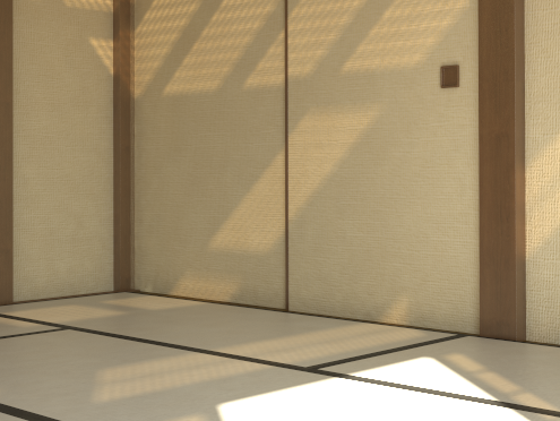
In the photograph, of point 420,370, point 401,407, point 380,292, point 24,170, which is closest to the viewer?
point 401,407

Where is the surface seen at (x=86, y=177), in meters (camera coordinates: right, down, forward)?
(-1.14, -0.20, 6.13)

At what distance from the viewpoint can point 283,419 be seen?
2945 millimetres

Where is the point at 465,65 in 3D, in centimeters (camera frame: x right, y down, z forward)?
(83, -65, 440)

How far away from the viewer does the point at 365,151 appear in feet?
15.9

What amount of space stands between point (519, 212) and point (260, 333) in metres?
1.26

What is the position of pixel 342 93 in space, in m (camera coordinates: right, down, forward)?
(0.31, -0.58, 4.96)

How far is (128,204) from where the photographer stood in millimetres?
6254

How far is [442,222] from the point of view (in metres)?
4.53

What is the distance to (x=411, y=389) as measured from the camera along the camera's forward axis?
328 centimetres

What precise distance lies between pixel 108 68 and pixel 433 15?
2420 millimetres

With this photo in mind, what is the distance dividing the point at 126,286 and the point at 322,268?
1641 millimetres

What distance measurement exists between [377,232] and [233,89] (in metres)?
1.31

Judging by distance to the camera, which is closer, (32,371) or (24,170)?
(32,371)

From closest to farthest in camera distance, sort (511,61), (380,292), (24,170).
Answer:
1. (511,61)
2. (380,292)
3. (24,170)

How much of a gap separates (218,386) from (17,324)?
1.83m

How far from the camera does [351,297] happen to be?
496cm

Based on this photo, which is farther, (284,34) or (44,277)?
(44,277)

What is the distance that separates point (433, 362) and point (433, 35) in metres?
1.59

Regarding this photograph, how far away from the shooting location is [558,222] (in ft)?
13.4

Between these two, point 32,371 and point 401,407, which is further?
point 32,371

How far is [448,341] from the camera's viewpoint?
418 cm

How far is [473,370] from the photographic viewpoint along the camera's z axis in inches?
140
